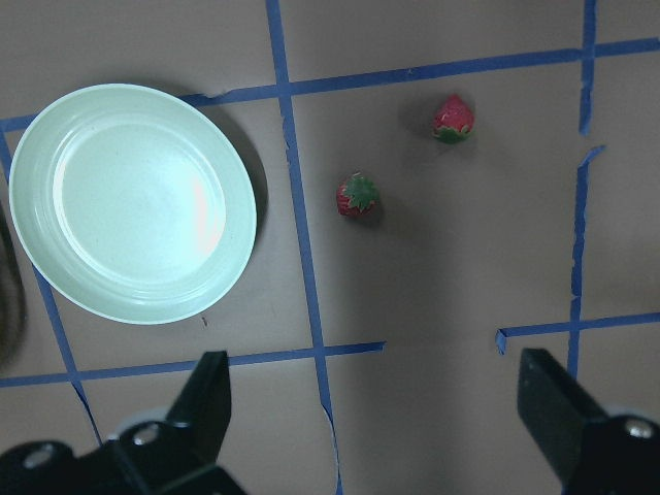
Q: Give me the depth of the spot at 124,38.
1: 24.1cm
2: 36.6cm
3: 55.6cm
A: 2
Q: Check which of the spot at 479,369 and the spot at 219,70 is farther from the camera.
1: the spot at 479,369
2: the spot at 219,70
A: 1
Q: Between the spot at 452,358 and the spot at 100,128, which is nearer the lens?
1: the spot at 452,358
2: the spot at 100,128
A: 2
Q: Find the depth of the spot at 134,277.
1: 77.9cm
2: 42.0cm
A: 2
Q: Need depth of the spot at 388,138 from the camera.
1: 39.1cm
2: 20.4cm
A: 1
